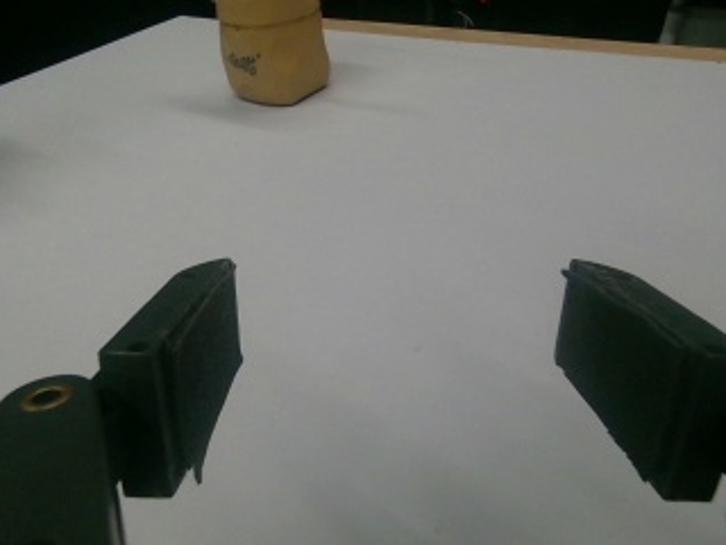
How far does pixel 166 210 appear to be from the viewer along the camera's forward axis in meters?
0.280

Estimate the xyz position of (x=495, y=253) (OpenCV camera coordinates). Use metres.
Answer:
(0.059, -0.009, 0.221)

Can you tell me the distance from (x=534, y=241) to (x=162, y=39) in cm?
50.8

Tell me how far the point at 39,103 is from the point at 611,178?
1.524 ft

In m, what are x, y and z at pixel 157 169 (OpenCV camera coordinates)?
(-0.134, -0.067, 0.319)

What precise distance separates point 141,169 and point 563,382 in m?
0.283

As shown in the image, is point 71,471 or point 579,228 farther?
point 579,228

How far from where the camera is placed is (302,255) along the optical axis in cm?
23.6

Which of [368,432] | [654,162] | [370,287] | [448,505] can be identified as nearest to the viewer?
[448,505]

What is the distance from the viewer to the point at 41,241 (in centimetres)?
26.8

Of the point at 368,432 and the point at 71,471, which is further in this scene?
the point at 368,432

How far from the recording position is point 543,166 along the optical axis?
27.1 cm

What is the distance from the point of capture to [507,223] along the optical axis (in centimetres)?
23.6

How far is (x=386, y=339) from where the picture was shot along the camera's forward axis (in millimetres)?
191

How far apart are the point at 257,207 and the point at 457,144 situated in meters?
0.127

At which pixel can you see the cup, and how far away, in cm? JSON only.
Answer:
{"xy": [273, 53], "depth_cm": 34.9}

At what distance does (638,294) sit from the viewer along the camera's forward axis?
8.6 centimetres

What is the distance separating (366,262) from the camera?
0.743ft
